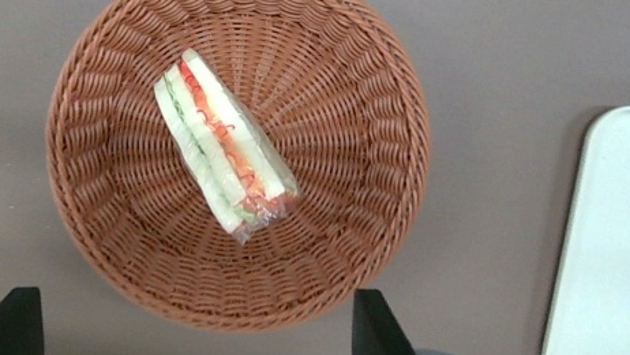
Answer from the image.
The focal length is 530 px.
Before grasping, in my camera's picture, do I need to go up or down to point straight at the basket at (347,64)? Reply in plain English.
As shown by the wrist cam, the gripper reaches the basket at (347,64) in aim by moving up.
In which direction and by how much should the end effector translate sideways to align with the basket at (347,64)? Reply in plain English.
The left-right offset of the basket at (347,64) with respect to the end effector is 101 millimetres to the right.
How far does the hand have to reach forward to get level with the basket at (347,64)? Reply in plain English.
The approach-axis offset between the TCP and the basket at (347,64) is 286 millimetres.
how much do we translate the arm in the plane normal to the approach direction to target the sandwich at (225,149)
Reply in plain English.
Depth aside, aligning with the sandwich at (225,149) needs a move of 3 millimetres to the right and 6 millimetres up.
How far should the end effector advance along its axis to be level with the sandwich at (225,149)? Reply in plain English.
Moving straight along its axis, the tool tip reaches the level of the sandwich at (225,149) after 192 millimetres.
